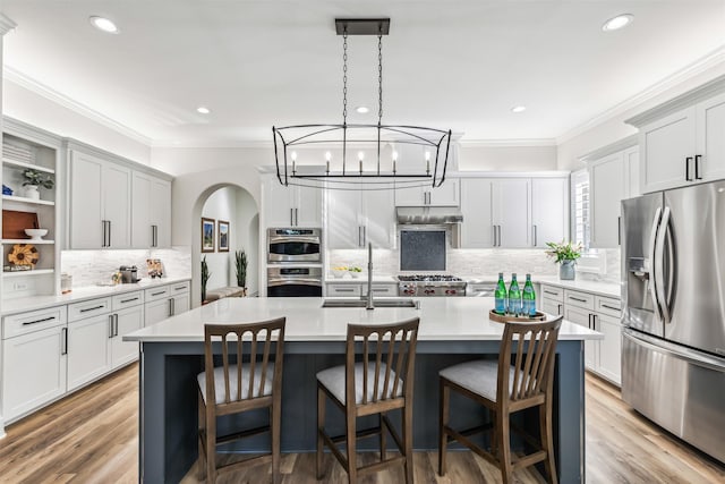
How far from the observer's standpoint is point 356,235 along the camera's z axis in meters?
5.18

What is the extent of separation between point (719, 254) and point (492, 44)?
2.06m

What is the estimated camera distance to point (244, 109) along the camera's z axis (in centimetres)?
428

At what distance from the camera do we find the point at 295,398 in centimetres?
243

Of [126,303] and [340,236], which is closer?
[126,303]

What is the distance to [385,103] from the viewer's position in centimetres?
411

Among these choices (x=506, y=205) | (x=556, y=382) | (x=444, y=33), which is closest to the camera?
(x=556, y=382)

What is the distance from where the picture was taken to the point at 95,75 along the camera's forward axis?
3.45m

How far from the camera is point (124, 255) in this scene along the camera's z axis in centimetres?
494

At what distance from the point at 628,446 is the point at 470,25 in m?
3.11

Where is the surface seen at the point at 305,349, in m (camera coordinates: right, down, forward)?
(-0.31, 0.59, 2.08)

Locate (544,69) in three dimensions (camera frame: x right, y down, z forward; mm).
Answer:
(1596, -1512, 3326)

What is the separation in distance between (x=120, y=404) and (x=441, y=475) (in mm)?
2800

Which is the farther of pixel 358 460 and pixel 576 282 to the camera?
pixel 576 282

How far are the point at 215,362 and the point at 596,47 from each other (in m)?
3.60

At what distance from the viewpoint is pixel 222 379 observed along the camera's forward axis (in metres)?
2.02

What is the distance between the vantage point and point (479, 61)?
317 centimetres

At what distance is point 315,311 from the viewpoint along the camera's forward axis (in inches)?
107

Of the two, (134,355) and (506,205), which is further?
(506,205)

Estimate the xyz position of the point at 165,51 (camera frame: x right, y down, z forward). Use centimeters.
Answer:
(-156, -151, 300)

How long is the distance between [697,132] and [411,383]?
2516 millimetres

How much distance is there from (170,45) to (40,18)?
80cm

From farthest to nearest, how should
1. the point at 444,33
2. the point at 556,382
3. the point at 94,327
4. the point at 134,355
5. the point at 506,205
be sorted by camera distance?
the point at 506,205
the point at 134,355
the point at 94,327
the point at 444,33
the point at 556,382
